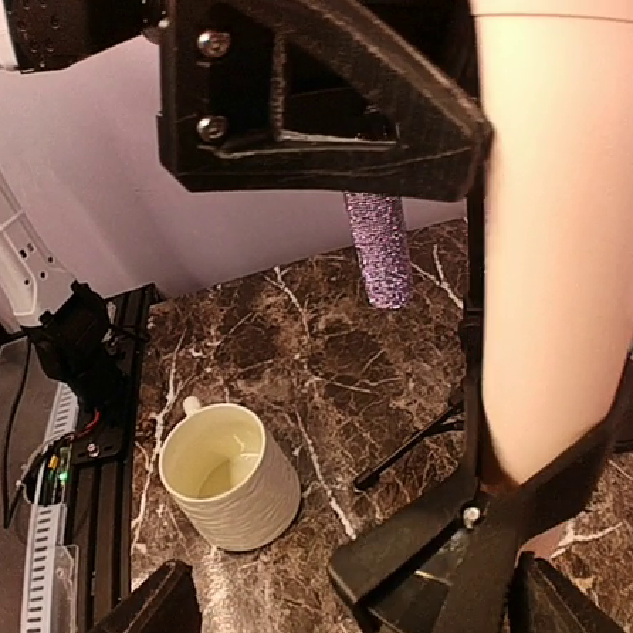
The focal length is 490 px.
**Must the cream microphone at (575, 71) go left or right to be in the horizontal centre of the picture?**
Left.

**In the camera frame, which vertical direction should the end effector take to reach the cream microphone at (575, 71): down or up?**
Up.

